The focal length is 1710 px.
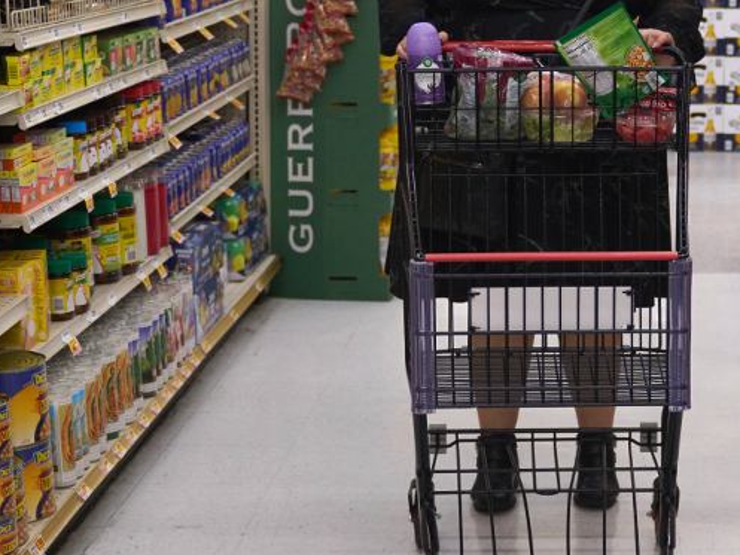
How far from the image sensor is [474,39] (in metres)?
3.83

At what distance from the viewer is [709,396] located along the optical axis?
17.4ft

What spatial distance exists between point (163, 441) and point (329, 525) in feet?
2.92

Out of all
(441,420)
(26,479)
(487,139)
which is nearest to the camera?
(487,139)

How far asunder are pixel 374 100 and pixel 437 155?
3061mm

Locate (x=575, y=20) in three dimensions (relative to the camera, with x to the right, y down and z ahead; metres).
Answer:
(0.46, -0.58, 3.82)

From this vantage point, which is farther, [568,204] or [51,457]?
[51,457]

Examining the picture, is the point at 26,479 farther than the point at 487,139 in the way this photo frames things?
Yes

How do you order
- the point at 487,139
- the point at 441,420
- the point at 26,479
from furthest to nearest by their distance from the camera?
the point at 441,420
the point at 26,479
the point at 487,139

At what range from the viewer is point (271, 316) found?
6446 mm

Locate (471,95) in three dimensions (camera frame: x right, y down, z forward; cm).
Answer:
(20, -35, 329)

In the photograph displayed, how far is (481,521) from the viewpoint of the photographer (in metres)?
4.24

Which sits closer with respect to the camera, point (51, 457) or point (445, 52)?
point (445, 52)

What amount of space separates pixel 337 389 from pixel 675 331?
2381 millimetres

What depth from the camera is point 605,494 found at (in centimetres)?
382

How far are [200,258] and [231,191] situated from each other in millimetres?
692

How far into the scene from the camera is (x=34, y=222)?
151 inches

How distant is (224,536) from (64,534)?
1.29 feet

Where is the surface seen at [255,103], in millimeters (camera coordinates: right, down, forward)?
(-431, -665, 6558)

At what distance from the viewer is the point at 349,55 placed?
21.0 feet

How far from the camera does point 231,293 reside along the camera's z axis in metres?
6.06

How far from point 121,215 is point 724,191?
496cm

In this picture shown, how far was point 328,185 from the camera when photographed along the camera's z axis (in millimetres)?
6589
